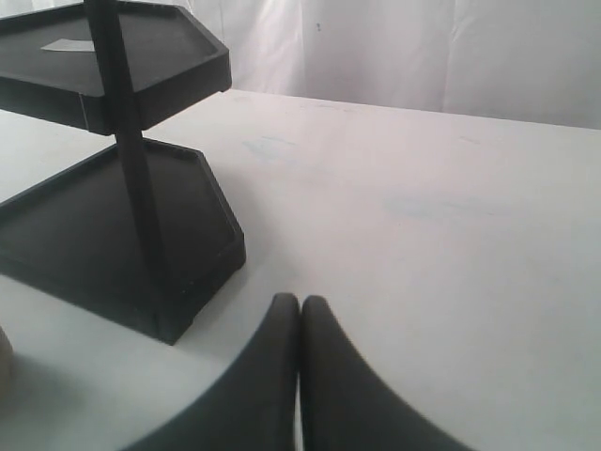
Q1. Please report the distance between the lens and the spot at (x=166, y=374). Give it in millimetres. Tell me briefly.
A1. Around 309 millimetres.

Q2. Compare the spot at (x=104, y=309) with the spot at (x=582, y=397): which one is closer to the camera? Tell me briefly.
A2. It looks like the spot at (x=582, y=397) is nearer.

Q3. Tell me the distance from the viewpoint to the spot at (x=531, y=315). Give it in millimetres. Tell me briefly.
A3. About 348 millimetres.

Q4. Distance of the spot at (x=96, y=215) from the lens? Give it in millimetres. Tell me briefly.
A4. 460 millimetres from the camera.

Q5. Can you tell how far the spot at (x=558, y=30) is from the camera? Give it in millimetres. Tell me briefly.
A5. 651 millimetres from the camera.

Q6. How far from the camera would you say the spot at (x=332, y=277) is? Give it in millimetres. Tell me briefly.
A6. Roughly 387 millimetres.

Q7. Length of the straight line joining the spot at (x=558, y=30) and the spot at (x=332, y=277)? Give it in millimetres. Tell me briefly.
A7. It's about 523 millimetres.

